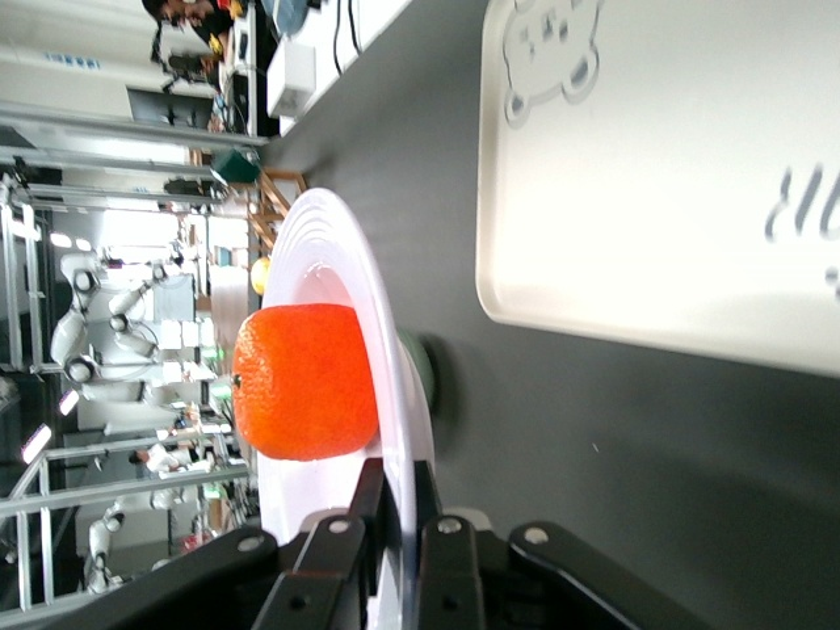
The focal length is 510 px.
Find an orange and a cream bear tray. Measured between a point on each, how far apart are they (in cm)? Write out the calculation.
Orange: at (305, 400), depth ≈ 19.2 cm
Cream bear tray: at (660, 143), depth ≈ 28.2 cm
Gap across the image ≈ 21.9 cm
Depth gap = 28.2 - 19.2 = 9.0 cm
Total distance = √(gap across the image² + depth gap²) = √(21.9² + 9.0²) = 23.7 cm
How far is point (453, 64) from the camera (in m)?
0.491
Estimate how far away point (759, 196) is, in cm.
23.4
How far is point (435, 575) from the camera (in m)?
0.094
